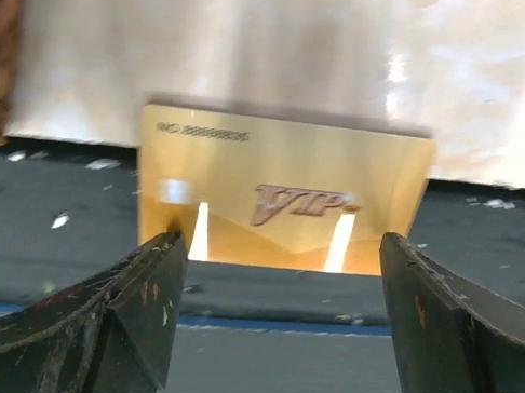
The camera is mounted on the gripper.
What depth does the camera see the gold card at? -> The gold card sits about 143 millimetres away.
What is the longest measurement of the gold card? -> Looks like 86 millimetres.
